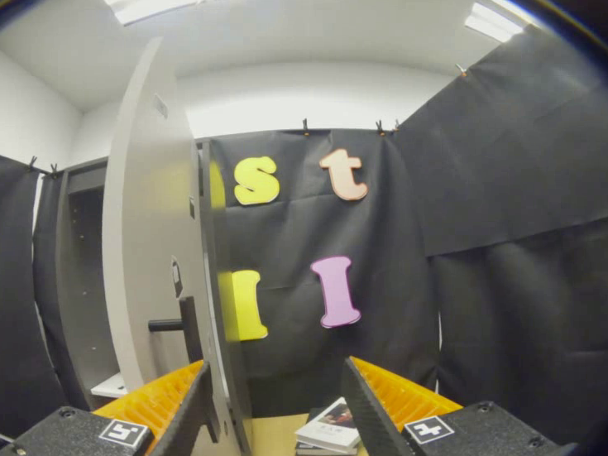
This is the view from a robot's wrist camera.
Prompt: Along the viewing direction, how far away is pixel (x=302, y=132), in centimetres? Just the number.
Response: 102.9

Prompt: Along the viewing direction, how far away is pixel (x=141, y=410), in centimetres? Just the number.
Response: 6.8

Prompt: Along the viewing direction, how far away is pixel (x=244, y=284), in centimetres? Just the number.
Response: 82.3

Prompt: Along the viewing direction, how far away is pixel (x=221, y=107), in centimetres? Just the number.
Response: 118.2

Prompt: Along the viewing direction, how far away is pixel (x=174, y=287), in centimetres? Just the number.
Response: 22.6

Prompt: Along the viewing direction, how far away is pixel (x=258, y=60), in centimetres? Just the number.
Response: 134.6

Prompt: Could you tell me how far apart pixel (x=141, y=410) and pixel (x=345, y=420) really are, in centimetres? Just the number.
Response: 65.4

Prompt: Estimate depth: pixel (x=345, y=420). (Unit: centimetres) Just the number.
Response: 49.6

